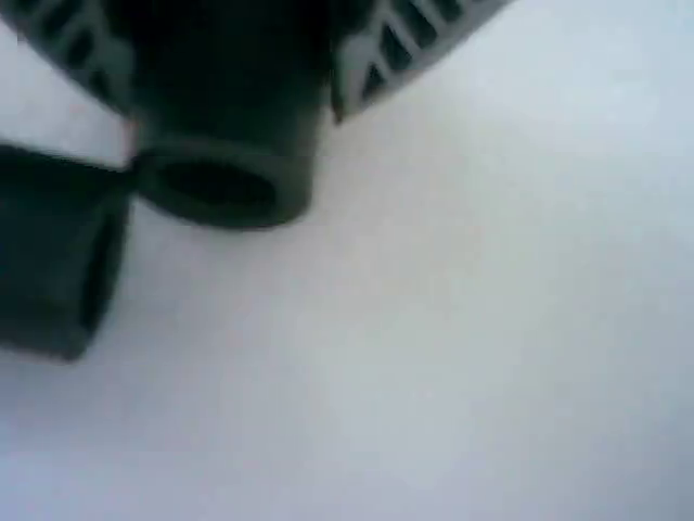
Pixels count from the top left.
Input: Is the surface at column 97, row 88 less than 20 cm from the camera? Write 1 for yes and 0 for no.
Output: 1
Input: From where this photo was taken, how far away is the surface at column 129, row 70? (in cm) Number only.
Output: 8.3
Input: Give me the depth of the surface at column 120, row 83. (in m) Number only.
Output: 0.085
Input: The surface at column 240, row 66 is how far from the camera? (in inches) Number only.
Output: 3.1
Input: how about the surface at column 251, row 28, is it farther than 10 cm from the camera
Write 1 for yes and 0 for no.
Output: 0
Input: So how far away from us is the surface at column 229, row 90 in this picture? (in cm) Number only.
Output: 7.9
